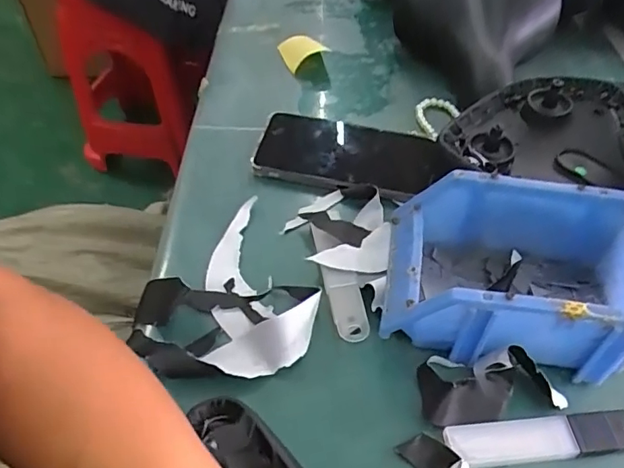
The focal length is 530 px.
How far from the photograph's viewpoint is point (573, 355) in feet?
1.134

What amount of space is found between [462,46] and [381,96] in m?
0.114

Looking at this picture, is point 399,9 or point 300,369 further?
point 399,9

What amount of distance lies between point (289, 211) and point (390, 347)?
15.6 centimetres

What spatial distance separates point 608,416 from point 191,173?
0.385m

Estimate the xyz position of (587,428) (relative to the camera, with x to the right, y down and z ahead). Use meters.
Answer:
(0.176, 0.124, 0.319)

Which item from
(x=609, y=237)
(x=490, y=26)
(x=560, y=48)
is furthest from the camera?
(x=560, y=48)

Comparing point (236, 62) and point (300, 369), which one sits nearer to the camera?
point (300, 369)

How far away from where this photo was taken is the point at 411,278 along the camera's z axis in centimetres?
35.8

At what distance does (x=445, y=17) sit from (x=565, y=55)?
0.171m

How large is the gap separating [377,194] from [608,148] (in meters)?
0.206

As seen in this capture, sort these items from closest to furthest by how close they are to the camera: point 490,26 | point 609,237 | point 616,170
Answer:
point 609,237
point 616,170
point 490,26

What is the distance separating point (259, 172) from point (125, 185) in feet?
4.838

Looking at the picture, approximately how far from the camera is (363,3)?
779 mm

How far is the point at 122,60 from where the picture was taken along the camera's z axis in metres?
1.623

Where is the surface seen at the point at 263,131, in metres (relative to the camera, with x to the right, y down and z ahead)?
(-0.046, -0.098, 0.524)

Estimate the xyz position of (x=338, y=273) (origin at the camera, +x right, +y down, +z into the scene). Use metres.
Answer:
(0.021, 0.031, 0.404)

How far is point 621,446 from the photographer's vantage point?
12.21 inches

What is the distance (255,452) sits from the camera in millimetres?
283

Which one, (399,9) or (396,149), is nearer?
(396,149)

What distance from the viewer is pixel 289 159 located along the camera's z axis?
499 millimetres

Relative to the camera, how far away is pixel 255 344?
356mm

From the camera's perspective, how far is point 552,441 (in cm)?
31.4
